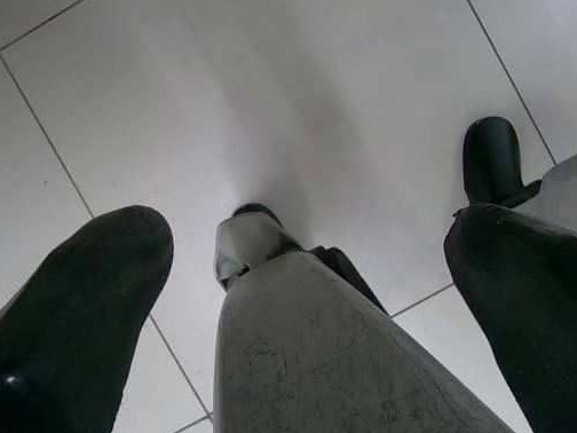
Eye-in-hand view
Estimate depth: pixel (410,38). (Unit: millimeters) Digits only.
583

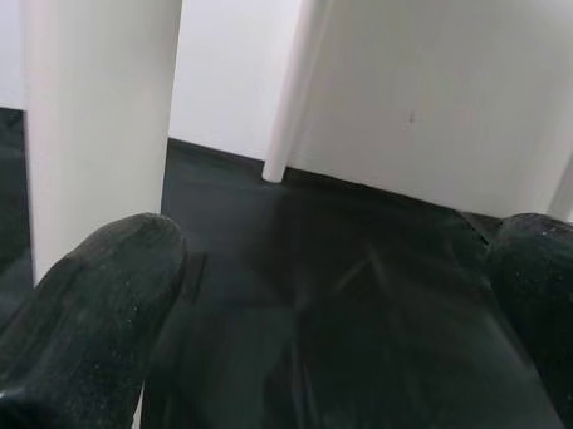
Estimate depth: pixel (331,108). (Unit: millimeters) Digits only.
679

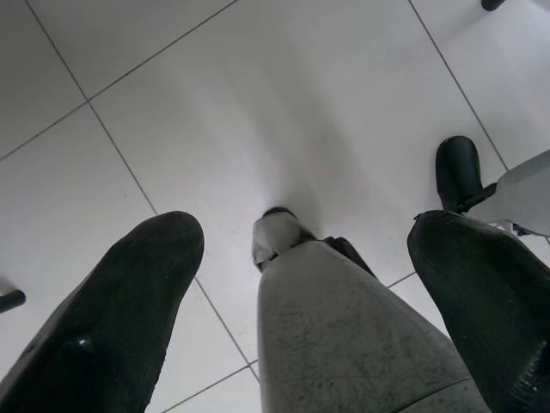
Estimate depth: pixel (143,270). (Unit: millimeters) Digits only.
72

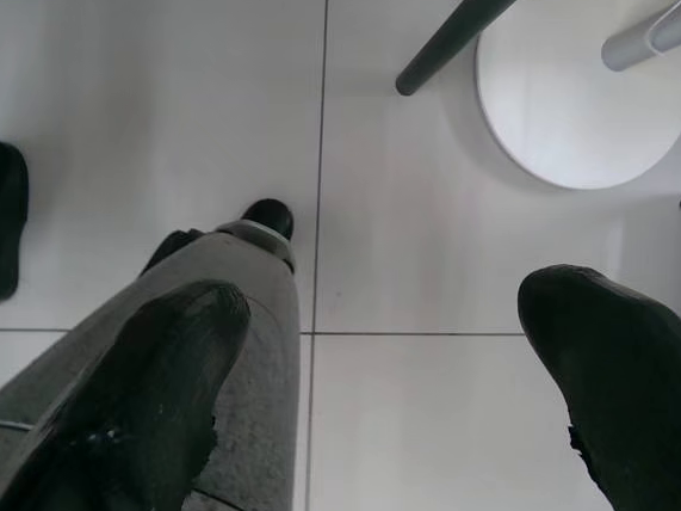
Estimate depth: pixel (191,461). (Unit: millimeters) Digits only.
77

